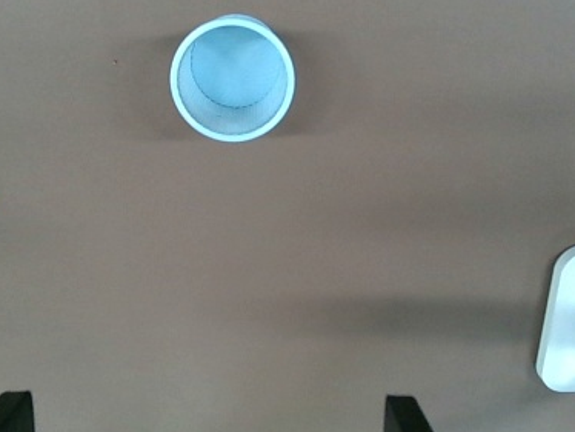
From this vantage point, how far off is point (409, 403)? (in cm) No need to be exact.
14 cm

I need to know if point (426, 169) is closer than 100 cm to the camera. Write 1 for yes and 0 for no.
1

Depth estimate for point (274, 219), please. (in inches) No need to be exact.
23 in

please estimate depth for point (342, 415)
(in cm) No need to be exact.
67 cm

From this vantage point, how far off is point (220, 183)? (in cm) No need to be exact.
56 cm

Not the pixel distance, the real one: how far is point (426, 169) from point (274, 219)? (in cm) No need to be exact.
15 cm

